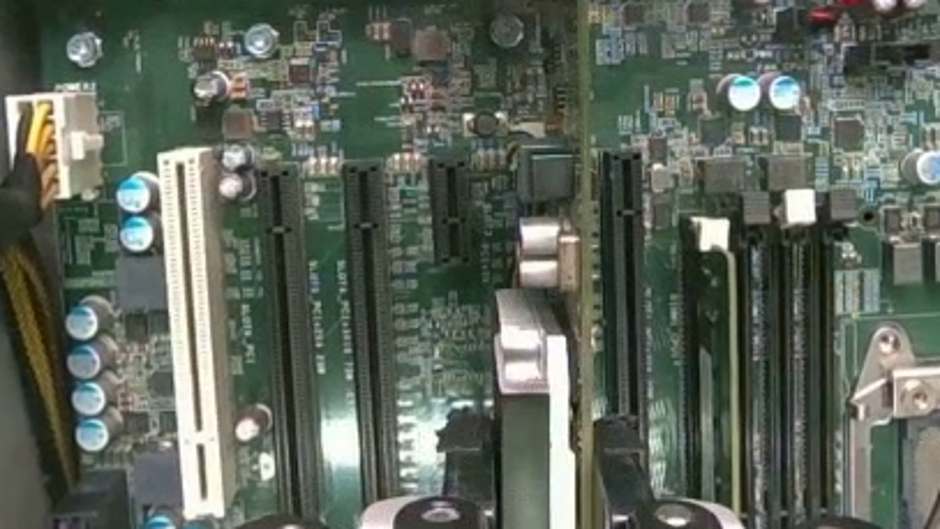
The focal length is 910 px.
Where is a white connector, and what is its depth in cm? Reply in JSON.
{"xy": [185, 169], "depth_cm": 20.5}
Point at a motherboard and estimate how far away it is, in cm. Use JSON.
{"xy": [885, 220], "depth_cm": 22.7}
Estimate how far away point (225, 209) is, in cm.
21.8
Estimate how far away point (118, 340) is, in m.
0.220
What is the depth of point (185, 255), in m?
0.207
